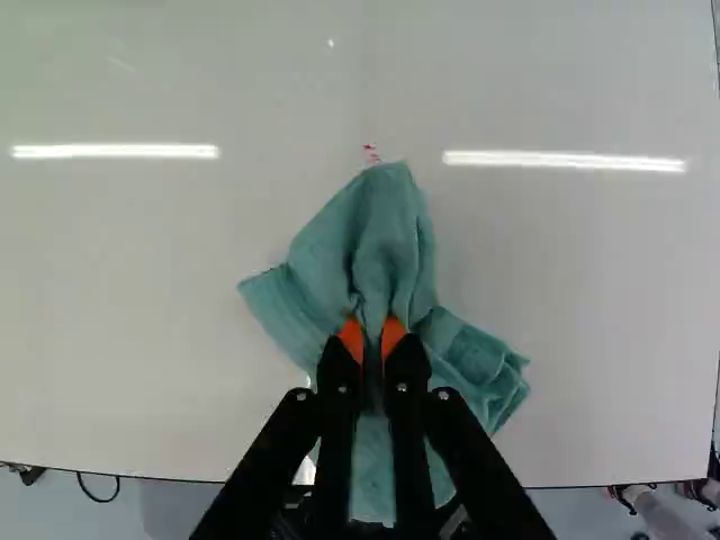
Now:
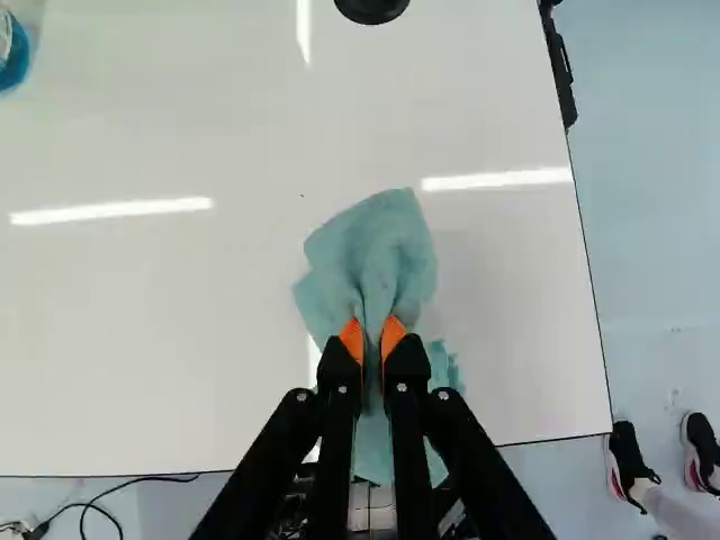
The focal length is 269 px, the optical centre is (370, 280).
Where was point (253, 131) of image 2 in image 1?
[309, 44]
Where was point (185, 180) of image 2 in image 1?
[210, 106]
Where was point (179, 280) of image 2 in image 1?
[198, 245]
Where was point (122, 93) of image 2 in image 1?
out of view
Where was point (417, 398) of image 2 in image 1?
on the gripper
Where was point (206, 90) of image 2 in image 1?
out of view
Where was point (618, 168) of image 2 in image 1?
hidden
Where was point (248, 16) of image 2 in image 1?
out of view
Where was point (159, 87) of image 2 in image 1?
out of view
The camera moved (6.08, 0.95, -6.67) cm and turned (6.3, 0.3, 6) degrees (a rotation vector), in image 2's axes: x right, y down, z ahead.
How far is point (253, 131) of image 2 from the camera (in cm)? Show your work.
Match in image 1: (309, 44)
Lens distortion: small
Corrected for the turn = (309, 44) rotated by (-6.3, -0.3, -6) degrees = (292, 98)
Parallax in x = 292 − 253 = 39 px
Pixels from centre = 292 − 370 = -78 px
Depth = (focal length × move right − pixels from centre × move ahead) ÷ parallax = (269 × 6.08 − (-78) × (-6.67)) ÷ 39 = (1635.52 − 520.26) ÷ 39 = 1115.26 ÷ 39 = 28.6 cm
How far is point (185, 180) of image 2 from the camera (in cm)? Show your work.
Match in image 1: (210, 106)
Lens distortion: small
Corrected for the turn = (210, 106) rotated by (-6.3, -0.3, -6) degrees = (203, 161)
Parallax in y = 161 − 180 = -19 px
Pixels from centre = 161 − 280 = -119 px
Depth = (focal length × move down − pixels from centre × move ahead) ÷ parallax = (269 × 0.95 − (-119) × (-6.67)) ÷ (-19) = (255.55 − 793.73) ÷ (-19) = -538.18 ÷ (-19) = 28.3 cm
